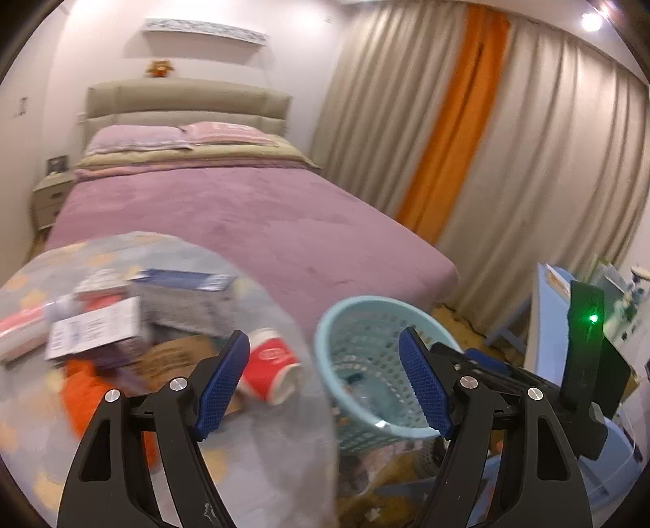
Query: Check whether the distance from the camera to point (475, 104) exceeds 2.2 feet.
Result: Yes.
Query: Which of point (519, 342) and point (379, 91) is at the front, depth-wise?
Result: Point (519, 342).
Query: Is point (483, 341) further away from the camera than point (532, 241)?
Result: Yes.
